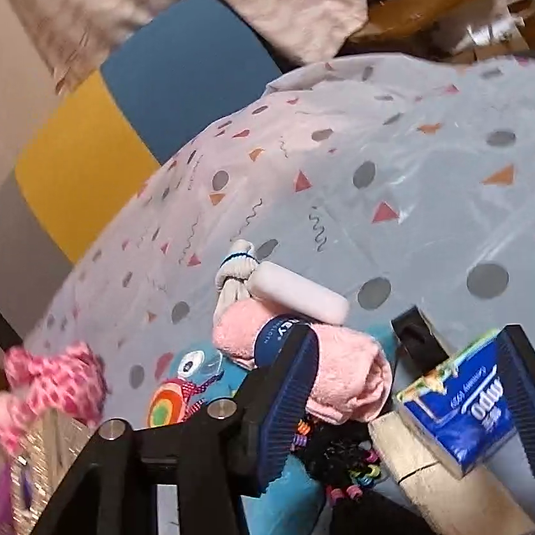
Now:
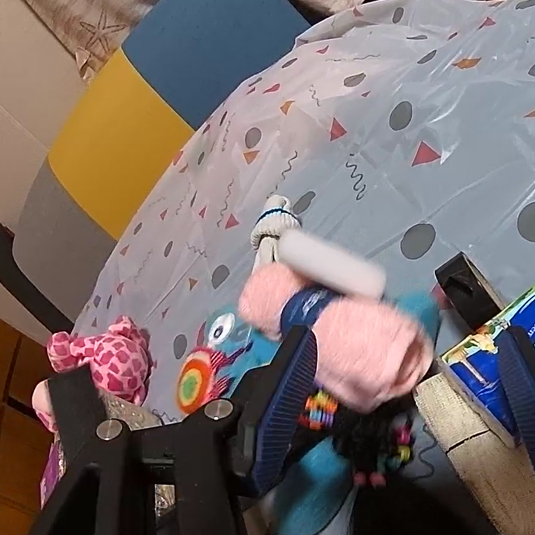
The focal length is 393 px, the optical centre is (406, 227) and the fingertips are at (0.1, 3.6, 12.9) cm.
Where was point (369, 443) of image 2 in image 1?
[341, 462]
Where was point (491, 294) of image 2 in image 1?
[441, 343]
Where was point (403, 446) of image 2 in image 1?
[373, 465]
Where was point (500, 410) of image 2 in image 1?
[450, 441]
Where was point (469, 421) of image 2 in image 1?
[420, 454]
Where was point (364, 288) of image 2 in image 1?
[335, 318]
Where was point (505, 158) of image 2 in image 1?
[459, 222]
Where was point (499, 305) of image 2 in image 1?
[448, 352]
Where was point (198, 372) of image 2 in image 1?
[169, 401]
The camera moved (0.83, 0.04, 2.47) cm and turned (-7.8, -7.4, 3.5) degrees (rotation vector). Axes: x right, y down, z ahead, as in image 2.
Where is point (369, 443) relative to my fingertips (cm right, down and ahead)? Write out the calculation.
Match in image 1: (341, 462)
Lens distortion: too large to triangulate
Depth ≈ 18.0 cm
Right of the camera ≈ -1.9 cm
Down from the camera ≈ 11.1 cm
From the fingertips = (right, down, depth) - fingertips = (-1.9, 11.1, 18.0) - (0.1, 3.6, 12.9) = (-2.0, 7.5, 5.1) cm
Between the fingers? no
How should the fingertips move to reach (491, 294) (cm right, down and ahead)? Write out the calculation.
Match in image 1: (441, 343)
Lens distortion: small
Corrected for the turn = (441, 343) rotated by (7.8, 7.4, -3.5) degrees = (497, 285)
Parallax in y = 285 - 294 = -9 px, too small to triangulate
Depth ≈ 19.2 cm
Right of the camera ≈ 4.3 cm
Down from the camera ≈ 3.4 cm
From the fingertips = (right, down, depth) - fingertips = (4.3, 3.4, 19.2) - (0.1, 3.6, 12.9) = (4.2, -0.2, 6.3) cm
Between the fingers? no
